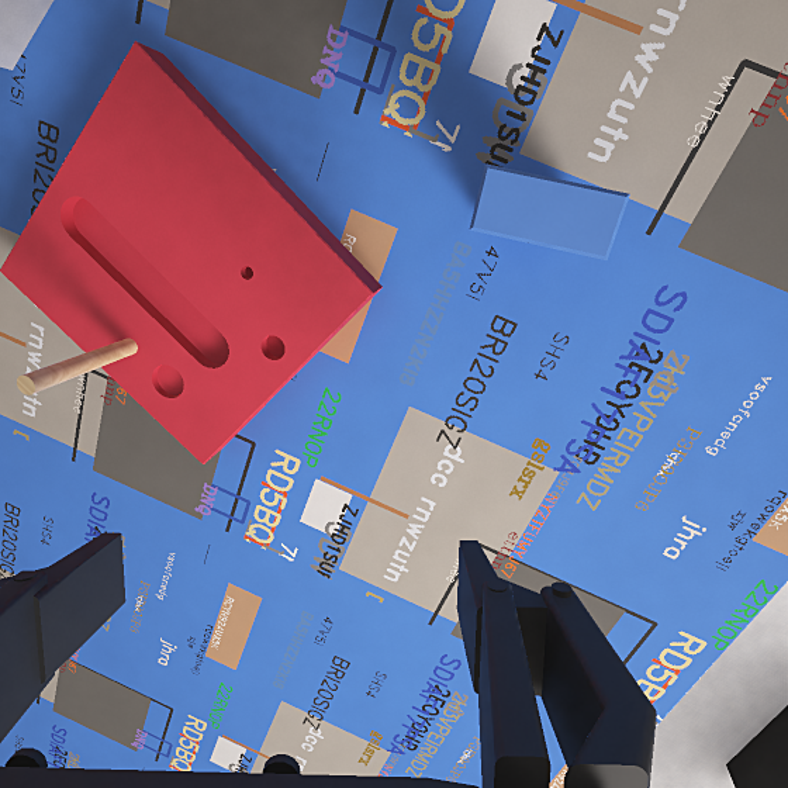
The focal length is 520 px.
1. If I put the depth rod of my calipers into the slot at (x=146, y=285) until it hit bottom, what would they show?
0.7 centimetres
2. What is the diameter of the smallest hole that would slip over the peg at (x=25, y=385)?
0.7 centimetres
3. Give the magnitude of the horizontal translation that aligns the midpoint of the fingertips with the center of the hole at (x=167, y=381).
9.1 centimetres
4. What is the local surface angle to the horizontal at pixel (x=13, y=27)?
90°
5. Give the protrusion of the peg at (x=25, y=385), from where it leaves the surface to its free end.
5.4 centimetres
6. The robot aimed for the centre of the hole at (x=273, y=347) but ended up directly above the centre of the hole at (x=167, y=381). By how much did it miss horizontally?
5.5 centimetres
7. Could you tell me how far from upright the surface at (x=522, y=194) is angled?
90°
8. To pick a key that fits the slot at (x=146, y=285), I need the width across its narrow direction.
1.8 centimetres
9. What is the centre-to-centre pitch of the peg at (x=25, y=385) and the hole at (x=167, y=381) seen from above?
2.2 centimetres
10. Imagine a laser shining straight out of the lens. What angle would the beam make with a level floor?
67°
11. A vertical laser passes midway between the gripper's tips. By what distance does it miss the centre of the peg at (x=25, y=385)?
11.2 centimetres
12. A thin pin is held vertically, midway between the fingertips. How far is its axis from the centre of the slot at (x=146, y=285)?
11.5 centimetres
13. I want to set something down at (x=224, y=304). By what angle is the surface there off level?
0°
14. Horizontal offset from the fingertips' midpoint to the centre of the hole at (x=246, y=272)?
8.9 centimetres
